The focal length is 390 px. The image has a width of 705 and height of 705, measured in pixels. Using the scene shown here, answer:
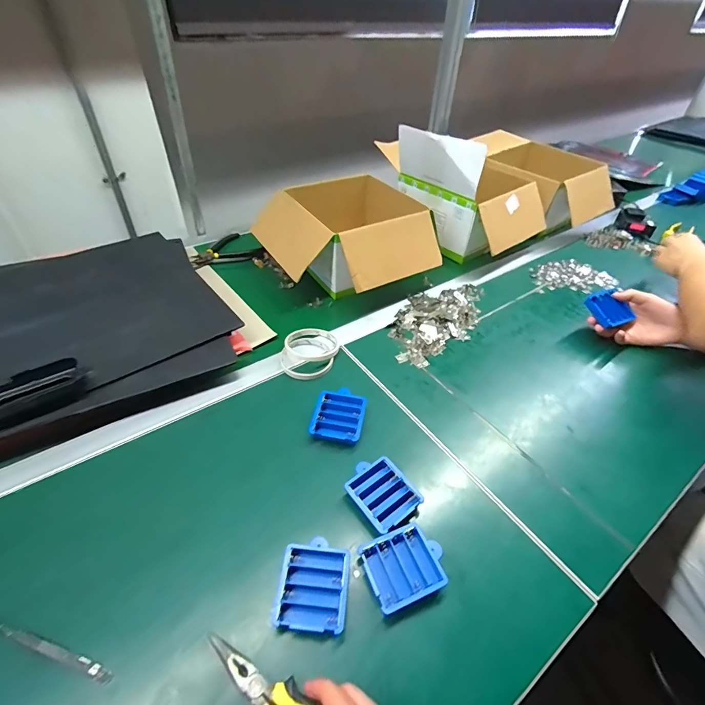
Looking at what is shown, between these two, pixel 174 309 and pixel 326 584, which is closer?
pixel 326 584

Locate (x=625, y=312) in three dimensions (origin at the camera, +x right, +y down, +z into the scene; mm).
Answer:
(459, -67, 651)

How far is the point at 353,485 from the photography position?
1.456 ft

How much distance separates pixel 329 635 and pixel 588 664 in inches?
42.57

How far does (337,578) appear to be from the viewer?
377mm

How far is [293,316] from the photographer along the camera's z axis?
0.724 meters

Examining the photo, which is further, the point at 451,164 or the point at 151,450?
the point at 451,164

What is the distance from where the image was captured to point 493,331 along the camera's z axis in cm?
68.4

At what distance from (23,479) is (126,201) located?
2.879ft

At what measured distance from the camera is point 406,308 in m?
0.717

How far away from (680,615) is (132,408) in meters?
0.867

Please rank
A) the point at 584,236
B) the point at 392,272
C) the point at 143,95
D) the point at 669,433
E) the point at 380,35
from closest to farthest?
the point at 669,433 → the point at 392,272 → the point at 143,95 → the point at 584,236 → the point at 380,35

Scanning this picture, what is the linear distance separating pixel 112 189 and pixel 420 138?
0.795m

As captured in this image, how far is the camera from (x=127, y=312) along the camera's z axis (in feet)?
1.879

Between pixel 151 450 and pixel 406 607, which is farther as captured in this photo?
pixel 151 450

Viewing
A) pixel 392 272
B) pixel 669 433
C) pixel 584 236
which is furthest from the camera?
pixel 584 236

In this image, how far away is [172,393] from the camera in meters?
0.528

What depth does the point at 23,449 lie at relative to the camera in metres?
0.456

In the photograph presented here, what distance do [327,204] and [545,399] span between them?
59.4 centimetres

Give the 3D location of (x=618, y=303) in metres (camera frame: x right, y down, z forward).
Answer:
(0.456, -0.085, 0.664)

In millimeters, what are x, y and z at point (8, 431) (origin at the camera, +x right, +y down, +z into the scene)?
(-388, 89, 437)

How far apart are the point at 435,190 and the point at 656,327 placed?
47.6 centimetres

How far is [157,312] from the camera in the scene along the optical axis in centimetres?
58.0
